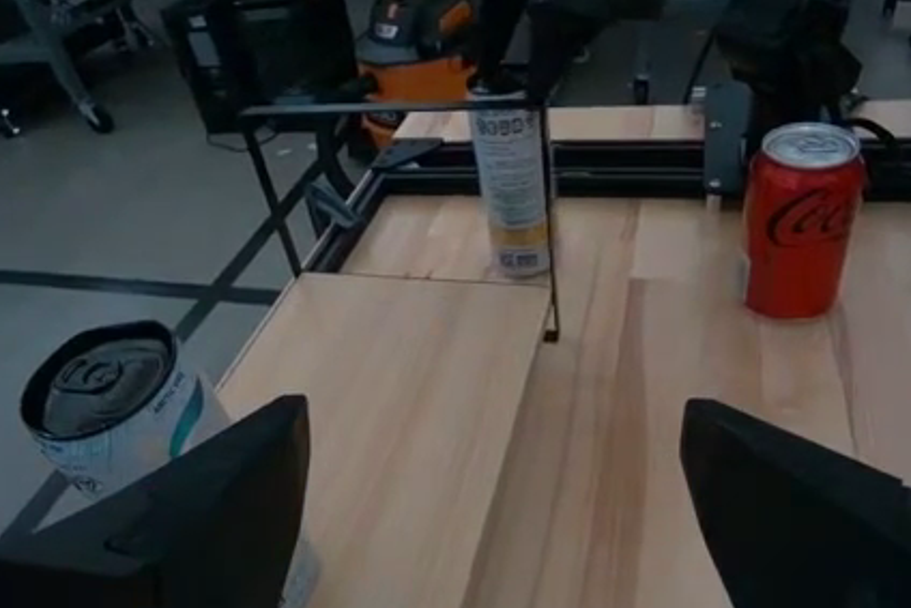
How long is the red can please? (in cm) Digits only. 12.8
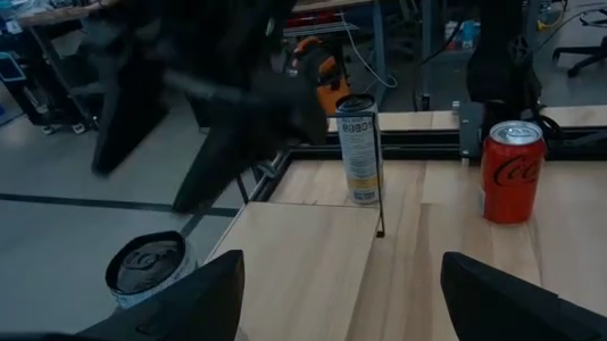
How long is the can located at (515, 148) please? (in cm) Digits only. 12.8
